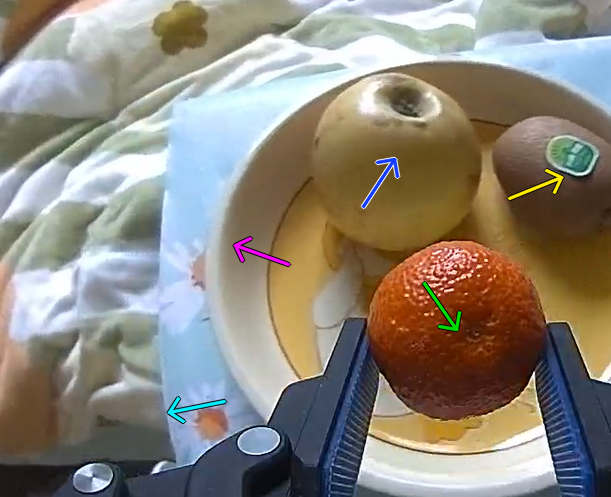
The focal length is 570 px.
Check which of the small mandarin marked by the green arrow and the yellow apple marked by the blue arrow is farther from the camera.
The yellow apple.
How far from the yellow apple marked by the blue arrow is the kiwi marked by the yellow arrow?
~69 millimetres.
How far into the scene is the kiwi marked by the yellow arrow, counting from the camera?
~208 millimetres.
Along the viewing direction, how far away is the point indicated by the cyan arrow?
~230 millimetres.
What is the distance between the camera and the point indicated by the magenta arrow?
~237 millimetres.
